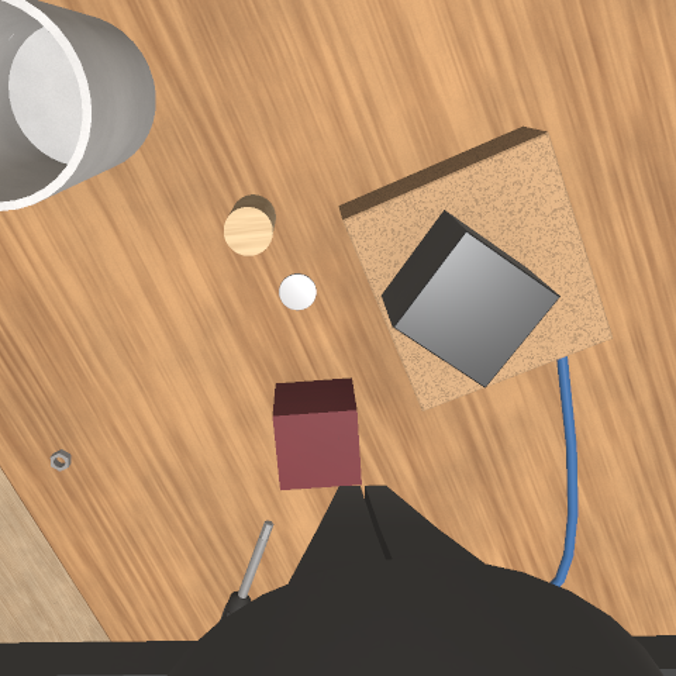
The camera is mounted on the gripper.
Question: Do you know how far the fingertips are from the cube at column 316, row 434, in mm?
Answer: 224 mm

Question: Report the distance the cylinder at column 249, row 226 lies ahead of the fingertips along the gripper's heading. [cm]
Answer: 20.8 cm

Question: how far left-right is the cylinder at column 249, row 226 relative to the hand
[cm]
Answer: left: 3.3 cm

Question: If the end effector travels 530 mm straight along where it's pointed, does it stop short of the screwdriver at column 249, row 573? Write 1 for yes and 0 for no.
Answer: 0

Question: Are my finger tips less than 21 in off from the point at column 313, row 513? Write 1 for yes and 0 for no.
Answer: 1

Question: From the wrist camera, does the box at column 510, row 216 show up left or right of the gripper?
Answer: right

